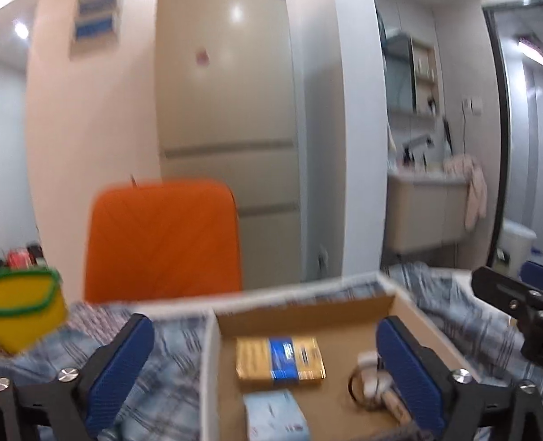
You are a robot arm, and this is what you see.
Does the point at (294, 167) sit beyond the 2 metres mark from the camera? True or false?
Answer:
false
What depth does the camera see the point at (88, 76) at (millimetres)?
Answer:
1129 millimetres
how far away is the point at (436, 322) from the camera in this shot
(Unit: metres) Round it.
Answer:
0.29 metres
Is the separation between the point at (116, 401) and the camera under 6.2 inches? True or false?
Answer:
true
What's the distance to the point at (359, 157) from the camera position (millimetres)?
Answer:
1194 millimetres
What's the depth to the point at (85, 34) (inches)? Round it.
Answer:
41 inches
